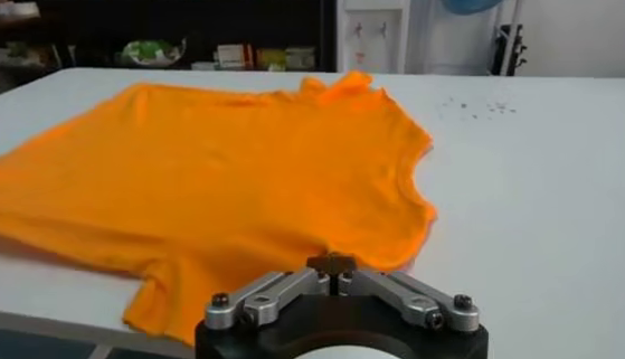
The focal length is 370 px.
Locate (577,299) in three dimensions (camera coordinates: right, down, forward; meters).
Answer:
(0.195, 0.088, 0.270)

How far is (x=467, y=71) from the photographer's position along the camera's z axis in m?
1.936

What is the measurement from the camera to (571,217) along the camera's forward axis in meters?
0.347

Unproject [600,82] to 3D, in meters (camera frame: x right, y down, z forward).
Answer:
(0.516, -0.174, 0.648)

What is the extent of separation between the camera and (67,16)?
212.2cm

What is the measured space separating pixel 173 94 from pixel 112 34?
6.218 feet

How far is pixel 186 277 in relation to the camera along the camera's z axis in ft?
0.959

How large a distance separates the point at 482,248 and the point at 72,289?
0.343 m

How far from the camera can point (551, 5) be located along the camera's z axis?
1.725 meters

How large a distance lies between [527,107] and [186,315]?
562 millimetres

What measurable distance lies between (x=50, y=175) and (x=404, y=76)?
1.951 ft

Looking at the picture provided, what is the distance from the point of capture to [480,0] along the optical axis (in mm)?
1397

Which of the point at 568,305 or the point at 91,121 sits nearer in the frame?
the point at 568,305

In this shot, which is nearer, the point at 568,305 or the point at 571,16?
the point at 568,305

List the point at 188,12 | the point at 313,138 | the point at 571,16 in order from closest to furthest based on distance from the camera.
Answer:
the point at 313,138 < the point at 571,16 < the point at 188,12

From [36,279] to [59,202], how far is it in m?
0.110

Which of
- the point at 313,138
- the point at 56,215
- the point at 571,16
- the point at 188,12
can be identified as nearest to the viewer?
the point at 56,215

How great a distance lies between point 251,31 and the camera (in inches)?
78.69

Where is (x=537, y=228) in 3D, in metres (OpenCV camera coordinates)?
(0.206, 0.045, 0.335)

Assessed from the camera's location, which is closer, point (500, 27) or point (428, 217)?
point (428, 217)

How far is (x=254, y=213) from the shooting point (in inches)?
14.21

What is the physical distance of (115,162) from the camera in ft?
1.508

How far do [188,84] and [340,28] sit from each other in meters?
1.043
